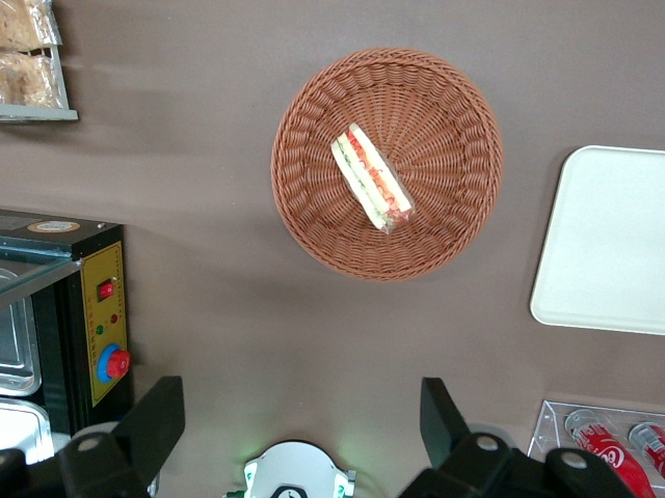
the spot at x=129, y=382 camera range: 692 mm
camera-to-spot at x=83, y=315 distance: 538 mm
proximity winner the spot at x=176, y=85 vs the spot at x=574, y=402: the spot at x=176, y=85
